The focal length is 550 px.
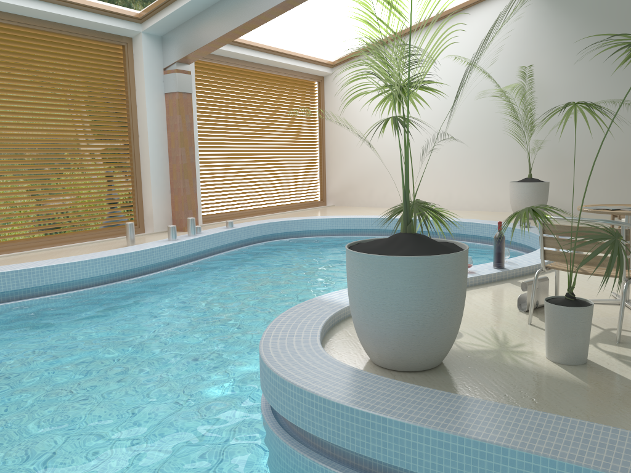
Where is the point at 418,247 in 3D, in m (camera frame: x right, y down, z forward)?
(0.53, 0.06, 2.82)

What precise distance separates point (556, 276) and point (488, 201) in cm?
728

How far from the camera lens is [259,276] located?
6553mm

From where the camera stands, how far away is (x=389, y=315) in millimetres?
2736

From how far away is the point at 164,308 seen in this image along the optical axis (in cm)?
521

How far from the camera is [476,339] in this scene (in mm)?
3377

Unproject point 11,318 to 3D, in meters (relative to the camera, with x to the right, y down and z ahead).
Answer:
(-2.76, 0.75, 4.96)

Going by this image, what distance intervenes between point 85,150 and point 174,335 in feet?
15.7

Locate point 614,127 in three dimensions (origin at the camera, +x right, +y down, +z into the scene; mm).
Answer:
(5229, -1912, 9551)

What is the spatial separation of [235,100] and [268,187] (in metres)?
1.99

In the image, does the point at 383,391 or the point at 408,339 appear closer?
the point at 383,391

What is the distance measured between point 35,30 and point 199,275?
4085mm

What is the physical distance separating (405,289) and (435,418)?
2.22 feet

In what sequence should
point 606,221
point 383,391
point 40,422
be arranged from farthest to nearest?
point 606,221 > point 40,422 > point 383,391

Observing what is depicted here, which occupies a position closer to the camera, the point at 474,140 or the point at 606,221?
the point at 606,221

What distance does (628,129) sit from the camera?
31.0ft

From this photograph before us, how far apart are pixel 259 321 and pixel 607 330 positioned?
8.69ft

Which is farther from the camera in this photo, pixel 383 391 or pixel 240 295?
pixel 240 295

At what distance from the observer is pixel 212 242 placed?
791 cm

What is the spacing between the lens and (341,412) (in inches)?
93.1

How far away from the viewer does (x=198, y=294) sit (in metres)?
5.71

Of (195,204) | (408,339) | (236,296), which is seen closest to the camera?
(408,339)

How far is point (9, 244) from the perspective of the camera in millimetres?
7007
